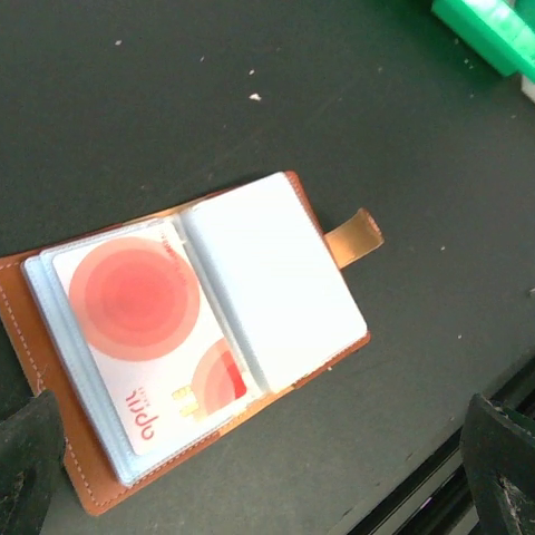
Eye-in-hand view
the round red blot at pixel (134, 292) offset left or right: Left by 54 mm.
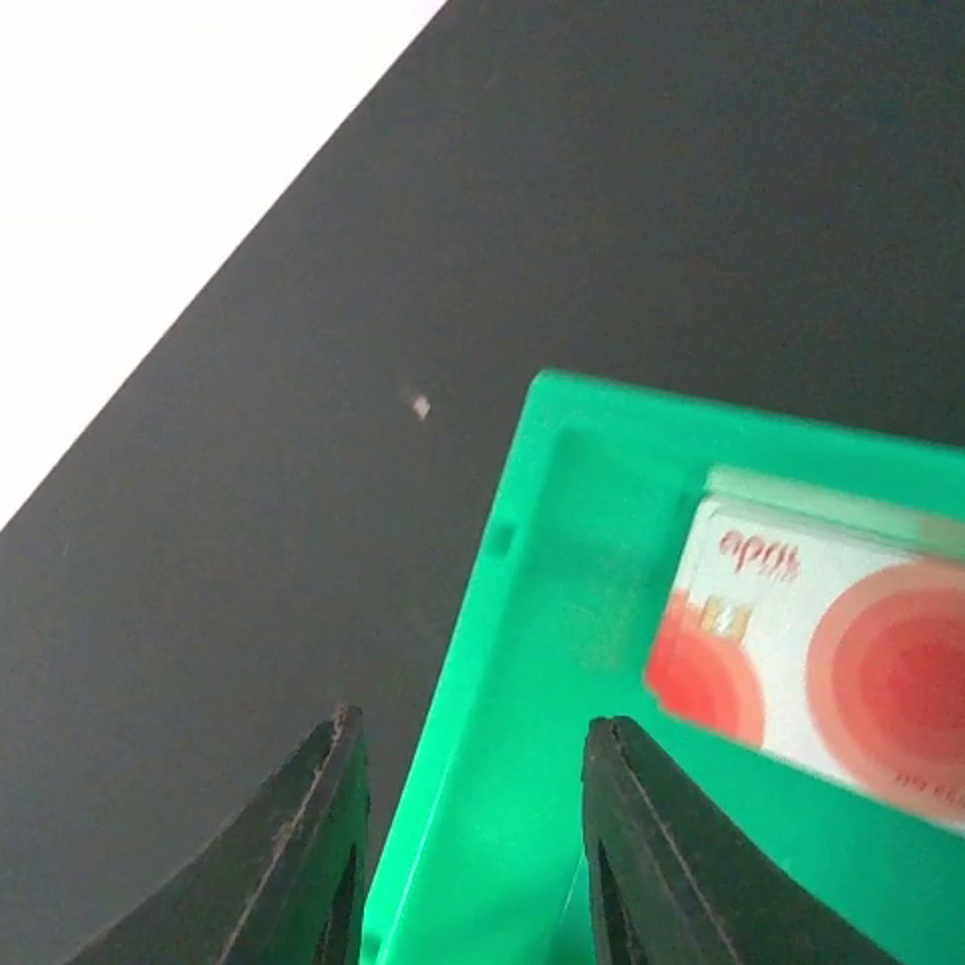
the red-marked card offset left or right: Right by 101 mm.
